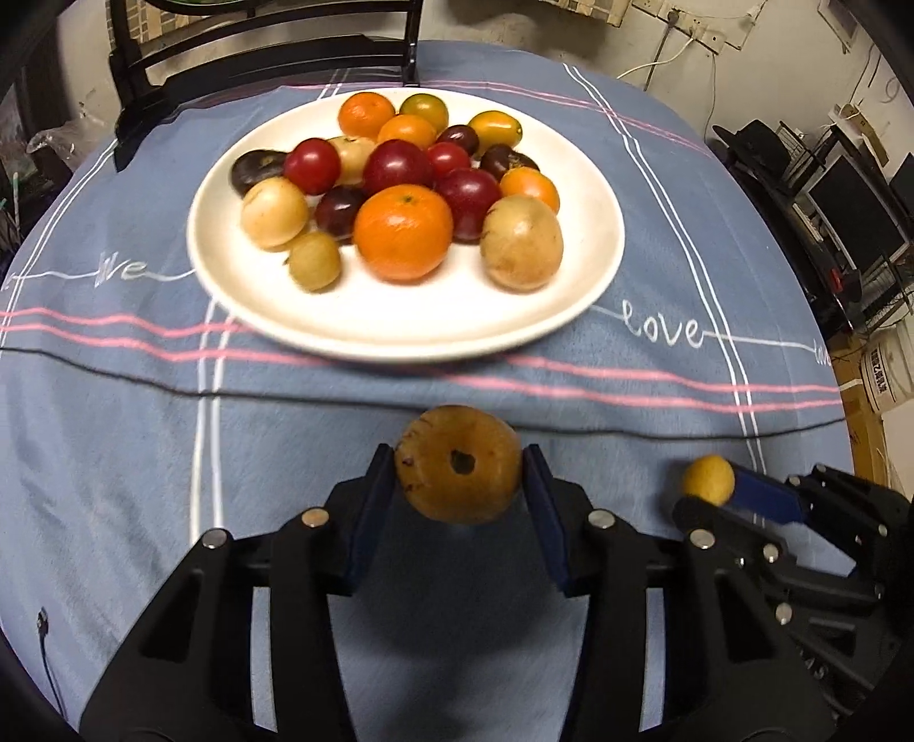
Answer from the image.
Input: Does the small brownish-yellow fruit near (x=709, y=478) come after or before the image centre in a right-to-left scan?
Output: Before.
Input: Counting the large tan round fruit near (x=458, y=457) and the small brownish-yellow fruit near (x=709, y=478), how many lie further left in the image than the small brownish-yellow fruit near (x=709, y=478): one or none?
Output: One.
